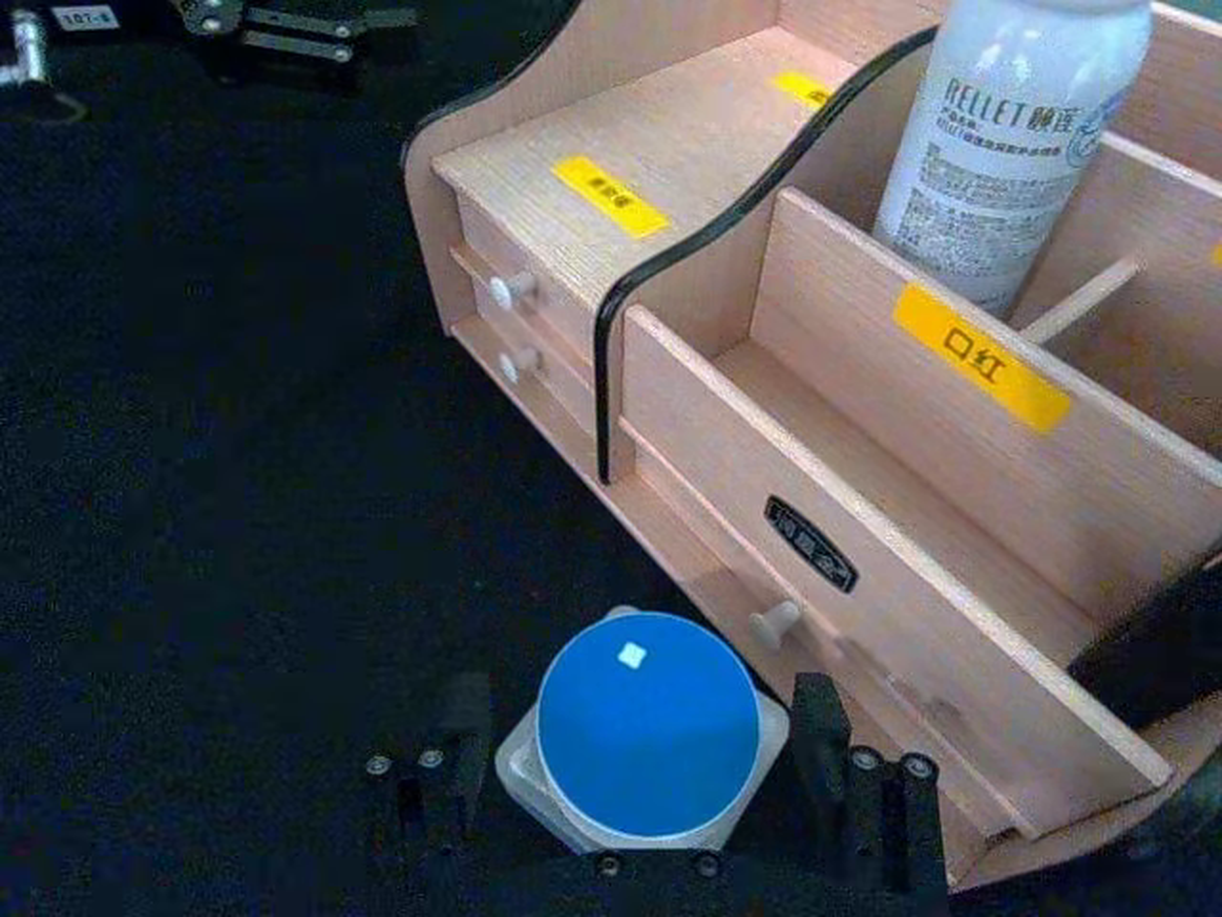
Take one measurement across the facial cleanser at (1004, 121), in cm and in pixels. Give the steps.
Actual size ≈ 4.4 cm
Endpoints: (923, 78), (1086, 166)
Apparent size = √((1086 − 923)² + (166 − 78)²) = 185 px
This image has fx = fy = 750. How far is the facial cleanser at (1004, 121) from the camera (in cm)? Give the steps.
Distance from the camera = focal length × actual size / apparent size = 750 × 4.4 / 185 = 17.8 cm
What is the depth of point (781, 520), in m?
0.196
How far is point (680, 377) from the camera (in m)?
0.204
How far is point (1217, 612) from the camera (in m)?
0.147
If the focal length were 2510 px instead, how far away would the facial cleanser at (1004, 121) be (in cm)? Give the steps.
Distance from the camera = focal length × actual size / apparent size = 2510 × 4.4 / 185 = 59.7 cm
